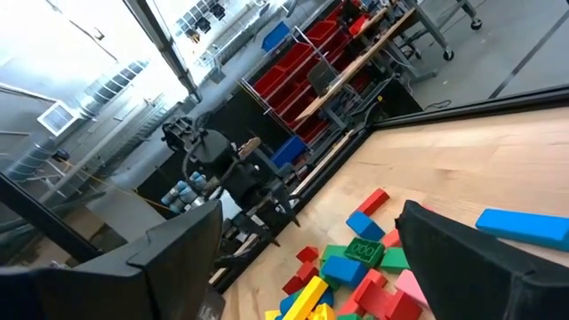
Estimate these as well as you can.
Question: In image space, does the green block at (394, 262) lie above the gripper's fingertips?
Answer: No.

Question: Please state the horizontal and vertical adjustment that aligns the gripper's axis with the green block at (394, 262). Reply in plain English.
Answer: Lining the jaws up with the green block at (394, 262) requires a translation of 117 mm to the right and 175 mm down.

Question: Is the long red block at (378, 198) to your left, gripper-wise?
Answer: No.

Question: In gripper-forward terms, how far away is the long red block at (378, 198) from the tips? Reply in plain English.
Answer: To be level with the long red block at (378, 198), the gripper must still advance 335 mm.

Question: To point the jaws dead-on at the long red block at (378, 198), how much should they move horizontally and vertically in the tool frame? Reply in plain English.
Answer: Aligning the claw with the long red block at (378, 198) in the gripper frame takes 144 mm to the right and 172 mm down.

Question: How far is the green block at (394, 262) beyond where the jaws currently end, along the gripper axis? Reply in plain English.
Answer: Measured along the approach axis, the fingertips are short of the green block at (394, 262) by 180 mm.

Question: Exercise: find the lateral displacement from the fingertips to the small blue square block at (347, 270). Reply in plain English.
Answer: The side offset from the fingertips to the small blue square block at (347, 270) works out to 68 mm to the right.

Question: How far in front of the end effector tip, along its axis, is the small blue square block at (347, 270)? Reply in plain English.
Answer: The small blue square block at (347, 270) lies ahead of the gripper tips, along the gripper axis, by 203 mm.

